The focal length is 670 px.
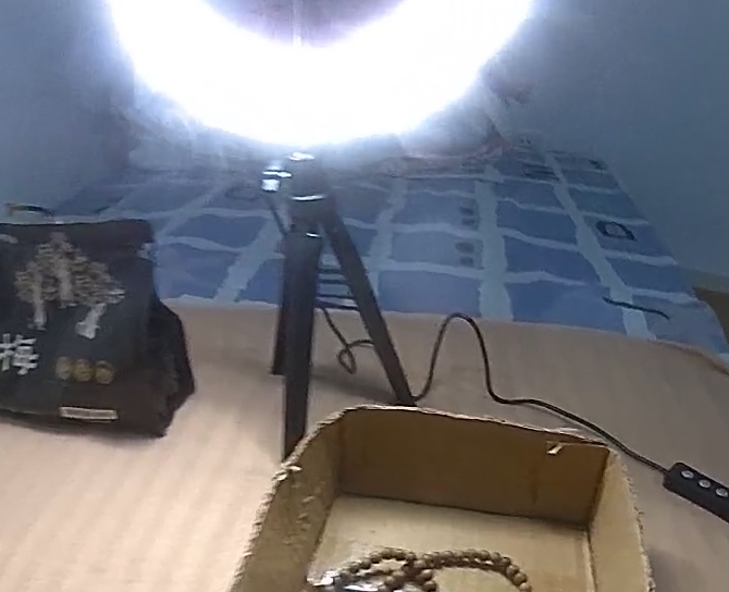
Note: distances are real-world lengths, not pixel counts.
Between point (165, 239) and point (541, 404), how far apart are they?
557 mm

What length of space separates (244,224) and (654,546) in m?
0.696

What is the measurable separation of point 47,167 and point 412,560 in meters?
1.000

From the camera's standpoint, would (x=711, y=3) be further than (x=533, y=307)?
Yes

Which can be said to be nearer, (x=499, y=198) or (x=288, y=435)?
(x=288, y=435)

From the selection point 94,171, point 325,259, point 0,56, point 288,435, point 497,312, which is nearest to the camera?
point 288,435

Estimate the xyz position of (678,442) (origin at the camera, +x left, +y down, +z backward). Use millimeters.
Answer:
(-240, 104, -463)

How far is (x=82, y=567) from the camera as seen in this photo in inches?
13.20

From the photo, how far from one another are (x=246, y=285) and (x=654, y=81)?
1.260 metres

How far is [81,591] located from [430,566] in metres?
0.195

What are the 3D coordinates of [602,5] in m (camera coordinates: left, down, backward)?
(-0.546, -0.737, -1.458)

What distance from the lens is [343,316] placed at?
24.88 inches

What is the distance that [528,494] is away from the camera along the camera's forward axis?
1.207 ft

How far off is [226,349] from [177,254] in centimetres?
28.0

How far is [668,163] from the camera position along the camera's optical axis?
5.172ft

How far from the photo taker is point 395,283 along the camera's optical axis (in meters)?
0.734

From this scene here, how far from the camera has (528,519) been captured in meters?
0.370

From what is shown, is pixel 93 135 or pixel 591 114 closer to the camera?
pixel 93 135

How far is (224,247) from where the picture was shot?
32.52 inches

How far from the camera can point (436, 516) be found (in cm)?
37.2

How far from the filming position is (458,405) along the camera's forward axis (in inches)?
19.64

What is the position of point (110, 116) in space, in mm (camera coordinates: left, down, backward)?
(478, -359, -1186)

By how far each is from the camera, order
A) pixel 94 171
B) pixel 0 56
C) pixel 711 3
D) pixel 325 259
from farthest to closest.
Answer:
pixel 711 3
pixel 94 171
pixel 0 56
pixel 325 259
